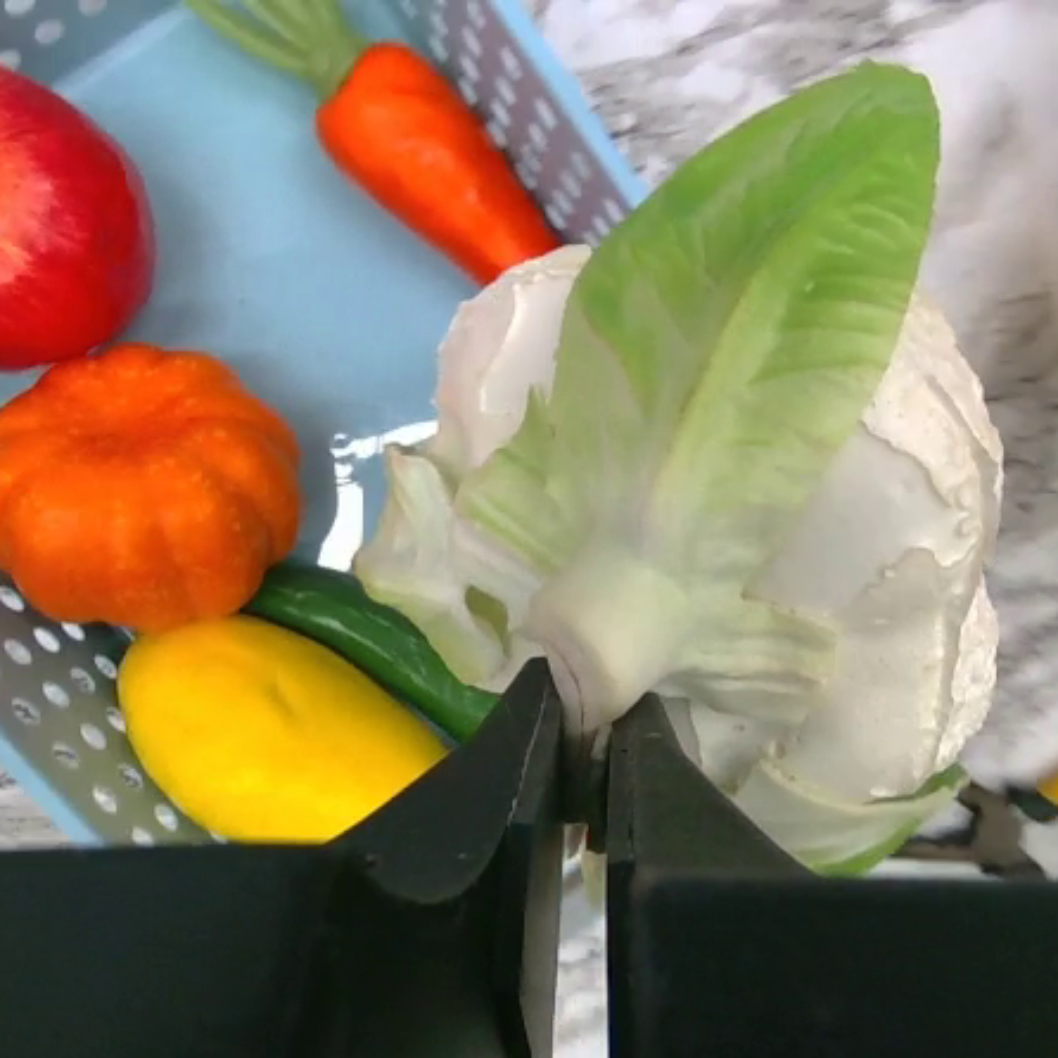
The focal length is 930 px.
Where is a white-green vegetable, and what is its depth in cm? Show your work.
Pixel: (674, 496)
Edges: (614, 718), (934, 111)
Size in the image = √((934 − 614)² + (718 − 111)²) = 686 px
True size ≈ 9.3 cm
Distance from the camera = focal length × true size ÷ size in the image = 930 × 9.3 ÷ 686 = 12.6 cm
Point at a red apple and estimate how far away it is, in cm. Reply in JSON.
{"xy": [5, 212], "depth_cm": 22.2}
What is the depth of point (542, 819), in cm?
8.5
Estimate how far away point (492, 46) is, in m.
0.239
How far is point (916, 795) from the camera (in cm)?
15.2
